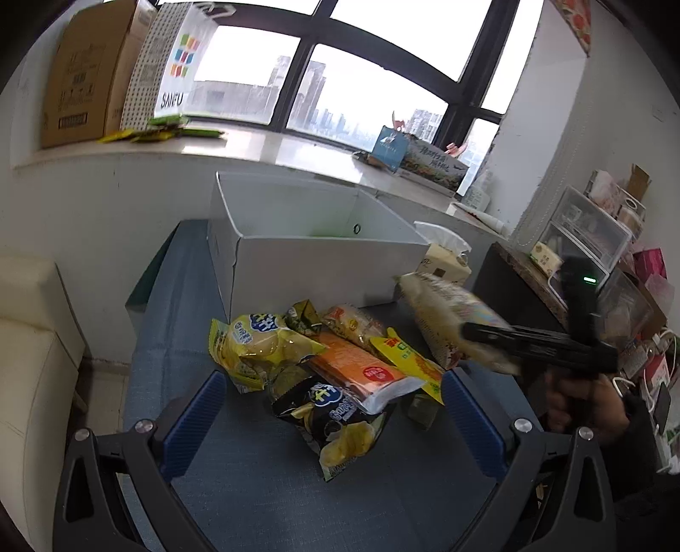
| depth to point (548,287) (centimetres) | 57.7 |
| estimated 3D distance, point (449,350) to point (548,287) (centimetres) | 53.3 |
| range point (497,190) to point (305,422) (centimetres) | 97.7 |
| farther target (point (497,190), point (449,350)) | point (497,190) |
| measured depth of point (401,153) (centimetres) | 78.2 |
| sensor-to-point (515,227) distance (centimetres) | 71.7 |
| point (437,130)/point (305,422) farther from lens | point (437,130) |
